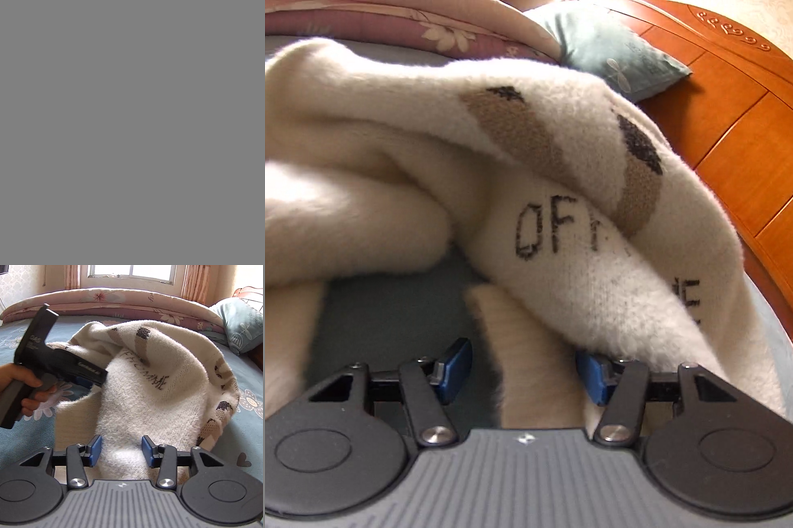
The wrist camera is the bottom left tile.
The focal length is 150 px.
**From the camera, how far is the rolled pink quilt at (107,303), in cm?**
It's roughly 83.7 cm from the lens.

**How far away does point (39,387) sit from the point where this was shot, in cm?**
It's about 19.3 cm away.

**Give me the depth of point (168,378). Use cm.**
Looks like 24.5 cm.

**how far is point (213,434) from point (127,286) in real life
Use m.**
About 2.531 m.

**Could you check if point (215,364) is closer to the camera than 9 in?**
nope

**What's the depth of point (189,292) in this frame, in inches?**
Roughly 68.2 in from the viewpoint.

